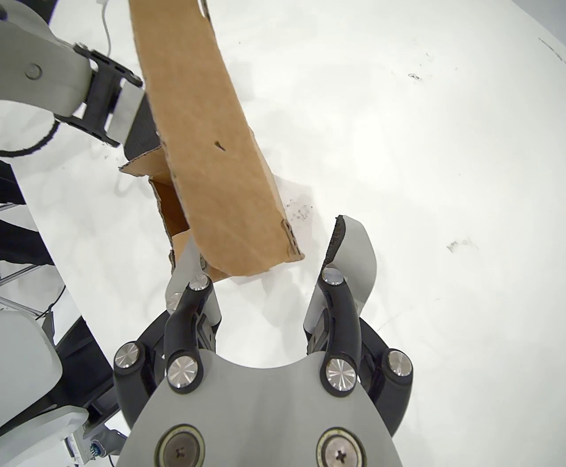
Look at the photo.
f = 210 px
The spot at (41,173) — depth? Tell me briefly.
Estimated at 28.9 centimetres.

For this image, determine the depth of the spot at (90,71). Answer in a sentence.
The depth is 12.4 centimetres.

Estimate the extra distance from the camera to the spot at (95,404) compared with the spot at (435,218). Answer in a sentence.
Depth difference is 46.3 centimetres.

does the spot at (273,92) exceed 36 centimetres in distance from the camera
no

